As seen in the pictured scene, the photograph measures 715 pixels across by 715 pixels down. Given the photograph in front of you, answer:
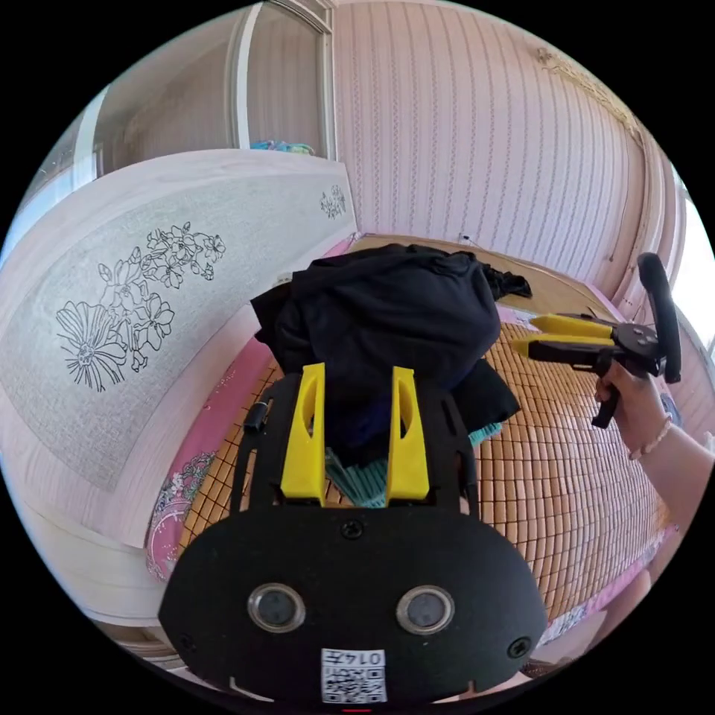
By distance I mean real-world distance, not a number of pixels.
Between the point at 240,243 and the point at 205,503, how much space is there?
0.523 meters

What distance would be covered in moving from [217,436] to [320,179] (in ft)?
3.051

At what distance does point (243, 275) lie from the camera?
417mm

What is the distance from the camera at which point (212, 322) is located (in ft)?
1.185

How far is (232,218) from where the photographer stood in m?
0.338

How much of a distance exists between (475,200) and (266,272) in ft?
4.057

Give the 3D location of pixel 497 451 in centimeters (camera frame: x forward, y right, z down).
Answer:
(32.0, 25.3, 16.1)

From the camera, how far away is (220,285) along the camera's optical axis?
0.359m

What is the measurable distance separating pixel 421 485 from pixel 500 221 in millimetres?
1530

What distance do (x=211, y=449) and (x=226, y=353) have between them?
0.706 ft

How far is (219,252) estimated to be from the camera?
335mm

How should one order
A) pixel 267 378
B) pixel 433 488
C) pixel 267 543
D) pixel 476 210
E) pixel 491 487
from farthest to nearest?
pixel 476 210
pixel 267 378
pixel 491 487
pixel 433 488
pixel 267 543

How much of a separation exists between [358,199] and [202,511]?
1.435m

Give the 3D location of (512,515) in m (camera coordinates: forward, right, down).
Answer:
(0.238, 0.252, 0.252)

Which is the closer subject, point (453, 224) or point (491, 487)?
point (491, 487)

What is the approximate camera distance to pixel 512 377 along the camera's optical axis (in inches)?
17.09

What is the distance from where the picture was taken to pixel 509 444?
0.326 m

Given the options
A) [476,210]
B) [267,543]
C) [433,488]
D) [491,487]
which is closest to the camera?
[267,543]

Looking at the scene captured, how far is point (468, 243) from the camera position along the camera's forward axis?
1098 millimetres

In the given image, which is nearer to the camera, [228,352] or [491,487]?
[491,487]

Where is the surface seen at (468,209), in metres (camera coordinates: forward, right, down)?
(0.940, 0.640, -0.920)

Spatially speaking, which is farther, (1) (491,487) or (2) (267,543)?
(1) (491,487)

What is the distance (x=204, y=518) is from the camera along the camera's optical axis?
21.9cm
